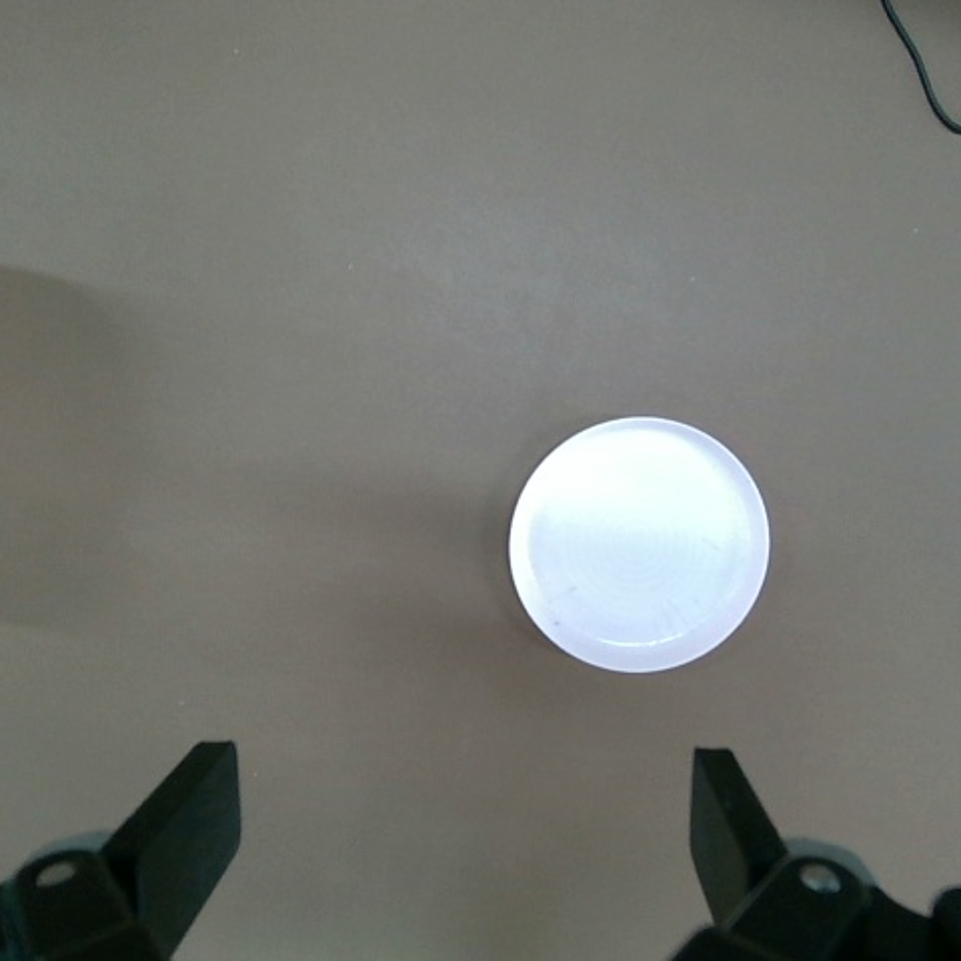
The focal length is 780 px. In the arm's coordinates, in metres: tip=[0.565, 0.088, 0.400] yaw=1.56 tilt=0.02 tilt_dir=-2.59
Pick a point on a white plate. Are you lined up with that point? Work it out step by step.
White plate: at (641, 521)
Spot straight below the gripper: (508, 509)
Gap right in the picture ≈ 0.096 m
Gap up in the picture ≈ -0.009 m
Picture right, in the arm's axes = (cos(yaw), sin(yaw)) = (cos(1.56), sin(1.56)) = (0.011, 1.000)
Picture up, in the arm's axes = (-sin(yaw), cos(yaw)) = (-1.000, 0.011)
Move = gap right · picture right + gap up · picture up = 0.096 · (0.011, 1.000) + (-0.009) · (-1.000, 0.011) = (0.010, 0.096) m
Target = tip + move = (0.565, 0.088) + (0.010, 0.096) = (0.575, 0.184) m
Length of the move = √(0.010² + 0.096²) = 0.097 m
Lined up (within 0.02 m)? 0.097 ≥ 0.02, so no
